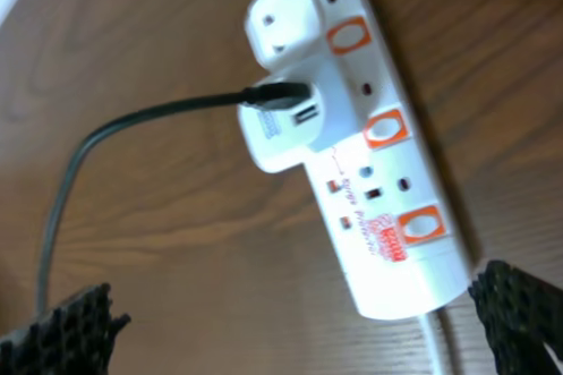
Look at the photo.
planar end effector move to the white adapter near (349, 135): 3 cm to the right and 1 cm up
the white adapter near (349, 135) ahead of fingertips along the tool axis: 10 cm
